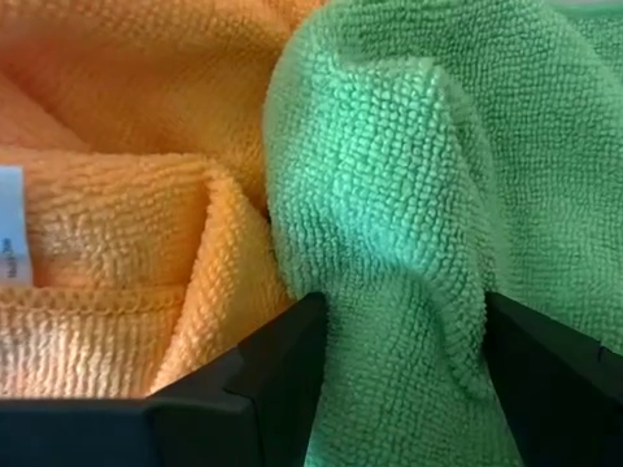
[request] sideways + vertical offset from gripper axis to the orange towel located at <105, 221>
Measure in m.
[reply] The offset is 0.064 m to the left and 0.029 m up.
